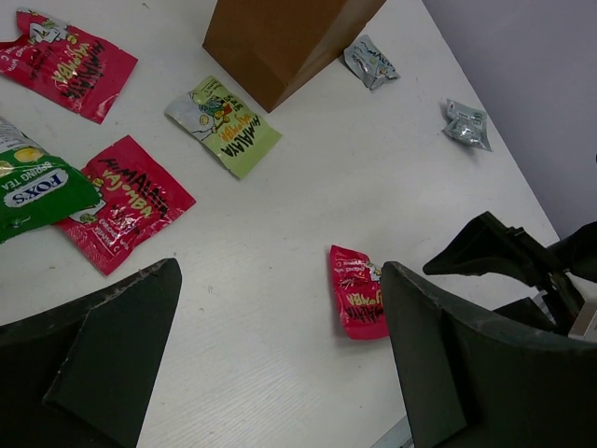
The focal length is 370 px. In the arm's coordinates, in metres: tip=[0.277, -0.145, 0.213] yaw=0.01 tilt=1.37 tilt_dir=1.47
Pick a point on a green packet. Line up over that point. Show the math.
Green packet: pixel (210, 112)
Going straight down, the gripper lands at: (174, 338)
Gap right in the picture ≈ 0.000 m
Gap up in the picture ≈ 0.230 m
Picture right, in the arm's axes = (cos(yaw), sin(yaw)) = (cos(0.01), sin(0.01)) = (1.000, 0.010)
Picture up, in the arm's axes = (-sin(yaw), cos(yaw)) = (-0.010, 1.000)
Move = gap right × picture right + gap up × picture up = 0.000 × (1.000, 0.010) + 0.230 × (-0.010, 1.000) = (-0.002, 0.230) m
New position = tip + move = (0.277, -0.145) + (-0.002, 0.230) = (0.275, 0.085) m
Length of the move = √((-0.002)² + 0.230²) = 0.230 m
Lined up before the move (within 0.02 m)? 0.230 ≥ 0.02, so no
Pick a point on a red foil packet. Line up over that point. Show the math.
Red foil packet: pixel (355, 275)
Going straight down, the gripper lands at: (174, 338)
Gap right in the picture ≈ 0.180 m
Gap up in the picture ≈ 0.078 m
Picture right, in the arm's axes = (cos(yaw), sin(yaw)) = (cos(0.01), sin(0.01)) = (1.000, 0.010)
Picture up, in the arm's axes = (-sin(yaw), cos(yaw)) = (-0.010, 1.000)
Move = gap right × picture right + gap up × picture up = 0.180 × (1.000, 0.010) + 0.078 × (-0.010, 1.000) = (0.179, 0.080) m
New position = tip + move = (0.277, -0.145) + (0.179, 0.080) = (0.456, -0.065) m
Length of the move = √(0.179² + 0.080²) = 0.196 m
Lined up before the move (within 0.02 m)? 0.196 ≥ 0.02, so no
